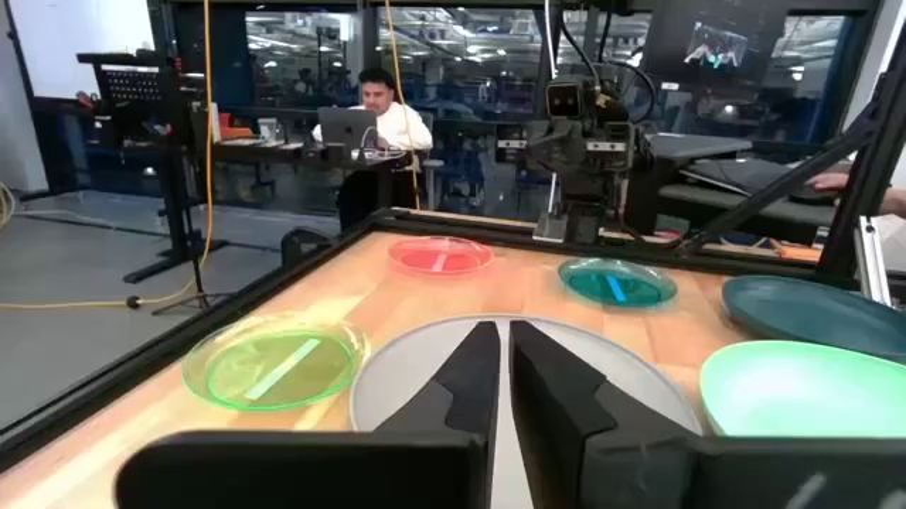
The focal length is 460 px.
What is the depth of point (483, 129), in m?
3.333
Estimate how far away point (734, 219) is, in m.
0.691
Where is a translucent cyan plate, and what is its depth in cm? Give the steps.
Location: (612, 282)
Edges: (560, 276), (675, 289)
Span in the image = √((675 - 560)² + (289 - 276)²) = 116 px
Physical span ≈ 14.9 cm
Distance = focal length × physical span / span in the image = 460 × 14.9 / 116 = 59.1 cm
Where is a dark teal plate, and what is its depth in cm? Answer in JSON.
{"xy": [787, 308], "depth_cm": 55.8}
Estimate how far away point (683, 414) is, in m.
0.318
